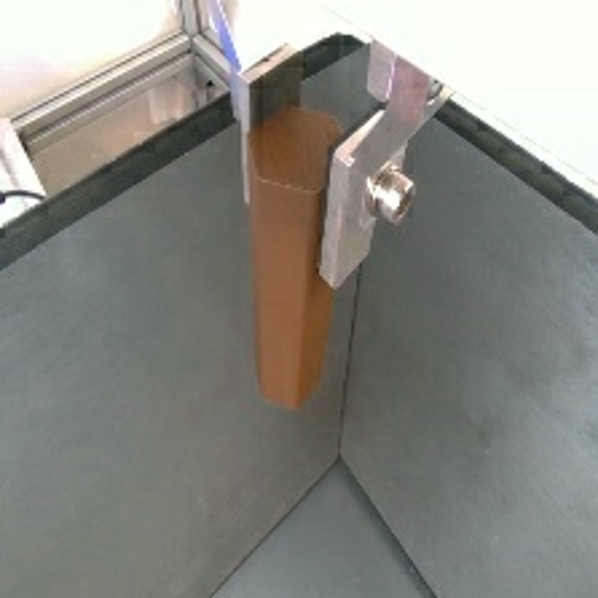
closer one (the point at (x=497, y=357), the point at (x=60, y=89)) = point at (x=497, y=357)
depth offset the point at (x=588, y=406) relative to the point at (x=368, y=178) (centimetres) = 13.9
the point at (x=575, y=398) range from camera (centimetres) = 25.5
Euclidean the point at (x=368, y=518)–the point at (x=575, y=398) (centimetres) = 15.3
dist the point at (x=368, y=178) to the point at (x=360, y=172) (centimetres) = 0.3
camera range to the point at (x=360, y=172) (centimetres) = 11.1
